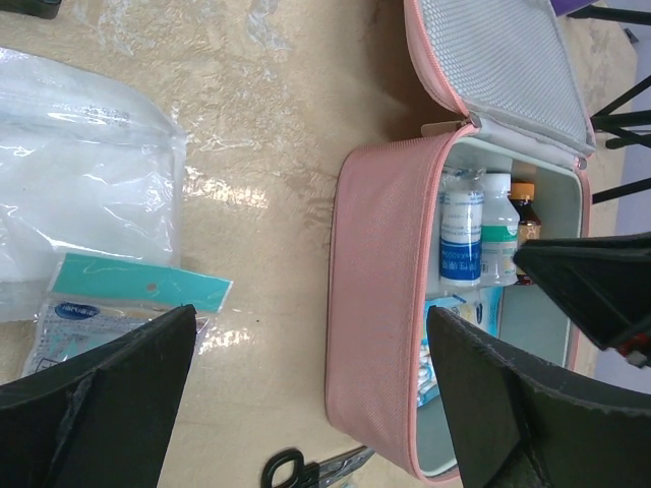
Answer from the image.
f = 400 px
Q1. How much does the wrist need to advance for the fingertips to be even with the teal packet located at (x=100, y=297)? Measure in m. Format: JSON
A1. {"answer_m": 0.019}

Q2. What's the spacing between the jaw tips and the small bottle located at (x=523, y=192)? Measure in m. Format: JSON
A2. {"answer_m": 0.314}

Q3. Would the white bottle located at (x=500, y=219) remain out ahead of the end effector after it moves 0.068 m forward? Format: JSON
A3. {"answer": true}

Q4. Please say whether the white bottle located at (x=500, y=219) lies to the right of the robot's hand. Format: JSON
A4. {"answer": true}

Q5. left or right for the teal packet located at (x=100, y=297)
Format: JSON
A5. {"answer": "left"}

